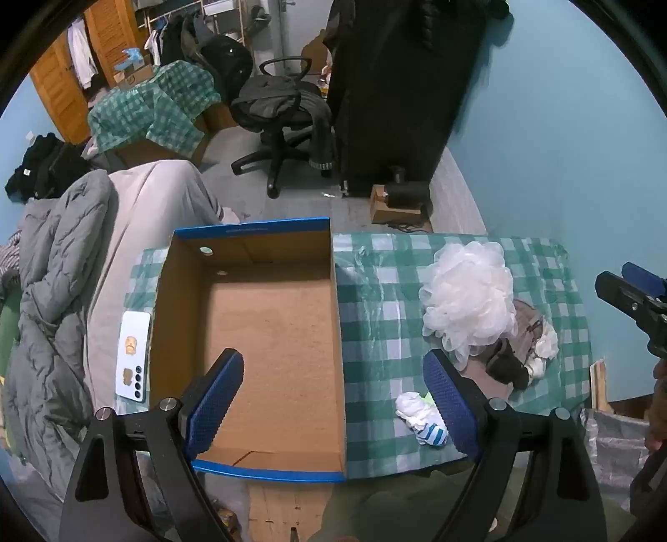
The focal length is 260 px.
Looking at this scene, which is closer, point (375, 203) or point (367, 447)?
point (367, 447)

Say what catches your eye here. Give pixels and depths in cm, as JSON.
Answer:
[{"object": "cardboard box", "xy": [271, 334], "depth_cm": 36.6}]

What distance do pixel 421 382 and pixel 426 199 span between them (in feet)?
3.485

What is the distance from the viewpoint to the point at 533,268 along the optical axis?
41.9cm

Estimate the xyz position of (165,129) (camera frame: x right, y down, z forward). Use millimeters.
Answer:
(-924, -845, 1016)

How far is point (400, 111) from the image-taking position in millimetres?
833

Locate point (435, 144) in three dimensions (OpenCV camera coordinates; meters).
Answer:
(0.478, -0.629, 0.982)

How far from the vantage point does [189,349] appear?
330mm

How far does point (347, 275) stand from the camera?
408 millimetres

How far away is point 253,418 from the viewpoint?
0.314 meters

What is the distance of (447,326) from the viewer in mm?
302

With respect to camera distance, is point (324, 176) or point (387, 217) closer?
point (387, 217)

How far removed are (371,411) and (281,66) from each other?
289.6 cm

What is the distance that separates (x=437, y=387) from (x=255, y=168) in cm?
165.1

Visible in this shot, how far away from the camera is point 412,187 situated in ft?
3.771

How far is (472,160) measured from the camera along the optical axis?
812 mm

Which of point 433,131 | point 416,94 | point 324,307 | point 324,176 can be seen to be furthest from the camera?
point 324,176

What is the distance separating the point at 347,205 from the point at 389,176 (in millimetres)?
284
